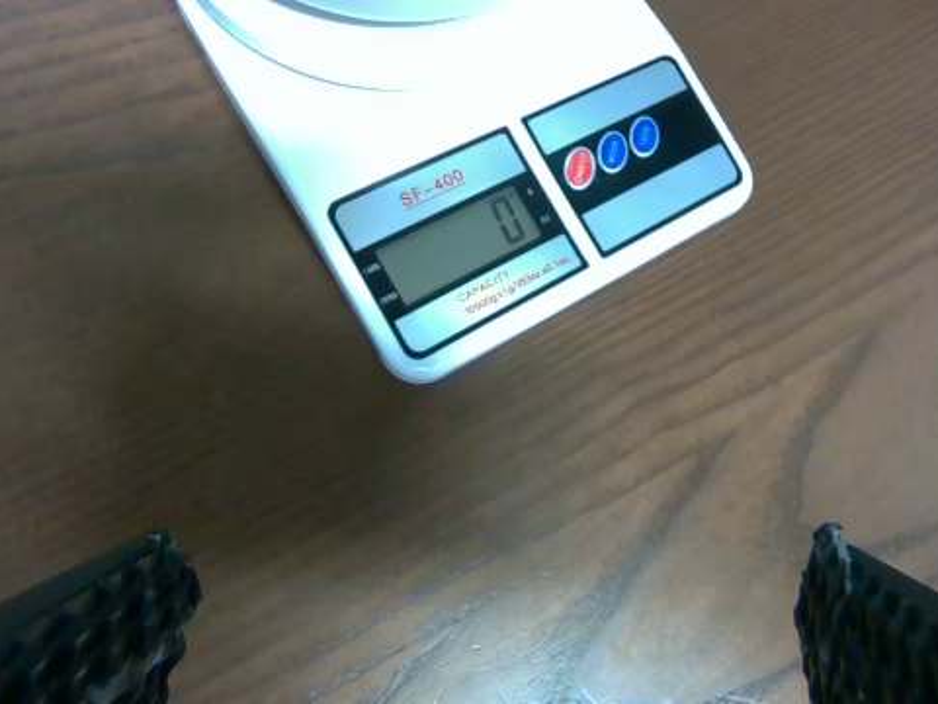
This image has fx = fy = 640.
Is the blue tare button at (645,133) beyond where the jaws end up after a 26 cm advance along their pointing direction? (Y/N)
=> N
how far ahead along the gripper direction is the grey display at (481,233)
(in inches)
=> roughly 5.1 in
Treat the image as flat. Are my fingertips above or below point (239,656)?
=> above
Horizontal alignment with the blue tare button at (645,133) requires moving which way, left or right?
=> right
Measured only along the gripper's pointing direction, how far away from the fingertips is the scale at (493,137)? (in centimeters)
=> roughly 15.1 cm
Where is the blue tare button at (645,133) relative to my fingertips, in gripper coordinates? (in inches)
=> right: 2.0 in, up: 1.7 in, forward: 6.5 in
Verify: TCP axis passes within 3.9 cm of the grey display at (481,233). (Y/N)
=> Y
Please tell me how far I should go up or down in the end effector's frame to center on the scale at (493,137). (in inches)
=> up: 1.7 in
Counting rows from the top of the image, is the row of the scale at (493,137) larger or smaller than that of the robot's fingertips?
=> smaller
